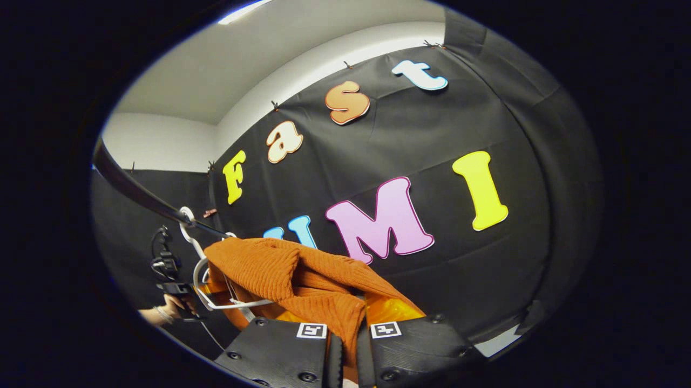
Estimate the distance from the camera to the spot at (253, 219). 90.2 cm
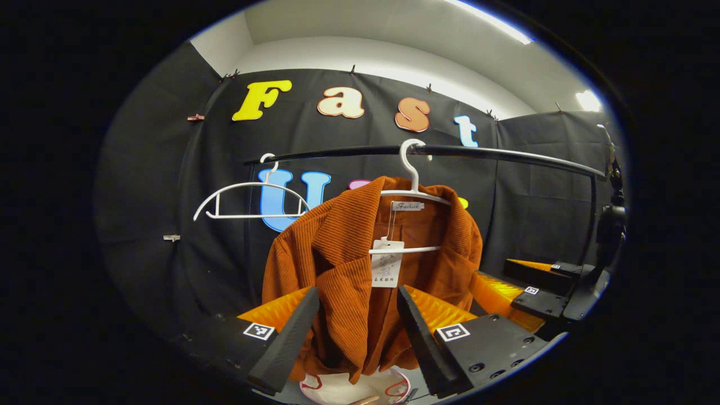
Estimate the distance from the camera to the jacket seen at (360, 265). 20.9 cm
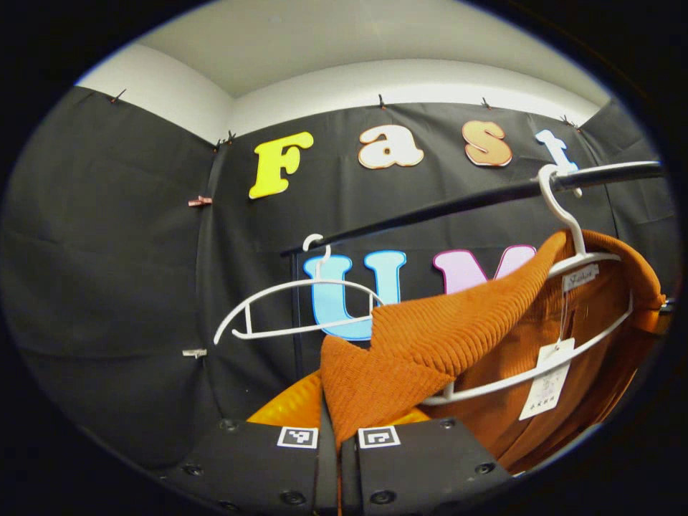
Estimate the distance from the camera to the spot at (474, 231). 63.6 cm
